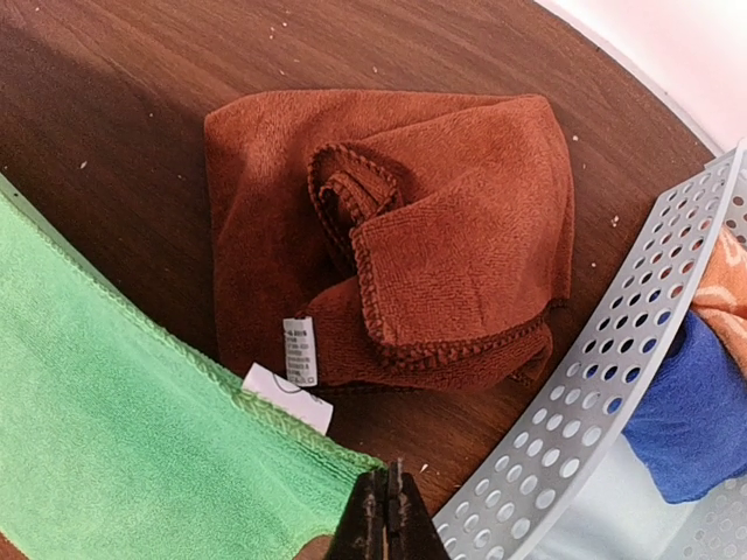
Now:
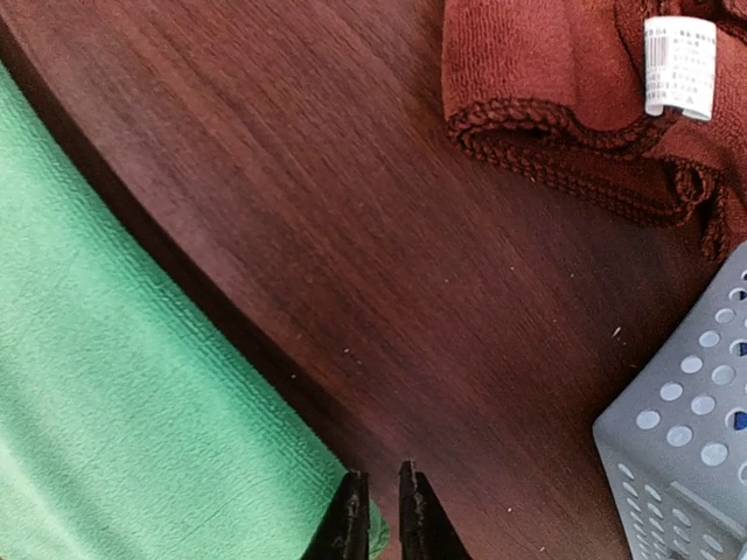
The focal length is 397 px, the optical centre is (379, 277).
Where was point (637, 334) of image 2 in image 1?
[451, 463]
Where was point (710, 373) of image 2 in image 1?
[487, 496]
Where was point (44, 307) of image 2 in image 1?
[93, 493]
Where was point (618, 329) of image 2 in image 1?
[424, 466]
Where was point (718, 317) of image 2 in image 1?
[516, 441]
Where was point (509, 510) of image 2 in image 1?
out of view
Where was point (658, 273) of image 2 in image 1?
[459, 415]
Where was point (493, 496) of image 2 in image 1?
out of view
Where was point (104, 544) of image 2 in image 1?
out of view
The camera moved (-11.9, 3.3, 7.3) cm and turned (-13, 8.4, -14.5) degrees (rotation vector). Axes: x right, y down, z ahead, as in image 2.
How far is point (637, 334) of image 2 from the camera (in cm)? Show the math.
Same point in image 1: (451, 463)
Lens distortion: too large to triangulate
Depth by eye ≈ 13.9 cm
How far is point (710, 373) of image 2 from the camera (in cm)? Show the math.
Same point in image 1: (487, 496)
Lens distortion: too large to triangulate
Depth by eye ≈ 10.7 cm
